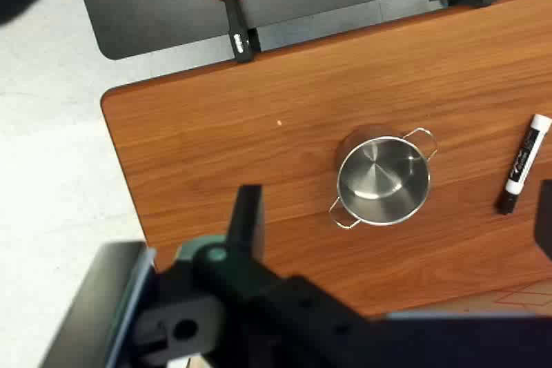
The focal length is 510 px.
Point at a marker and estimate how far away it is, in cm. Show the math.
Pixel: (525, 162)
Edge pixels: (501, 212), (544, 116)
Size in pixels = √((544 - 501)² + (212 - 116)²) = 105 px
Actual size ≈ 12.2 cm
Depth = focal length × actual size / size in pixels = 510 × 12.2 / 105 = 59.3 cm
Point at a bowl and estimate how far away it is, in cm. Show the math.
Pixel: (383, 179)
Edge pixels: (377, 225), (389, 129)
Size in pixels = √((389 - 377)² + (225 - 129)²) = 97 px
Actual size ≈ 10.8 cm
Depth = focal length × actual size / size in pixels = 510 × 10.8 / 97 = 56.8 cm
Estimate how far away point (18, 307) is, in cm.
140.8
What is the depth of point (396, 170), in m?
0.57
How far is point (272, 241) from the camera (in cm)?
60.6
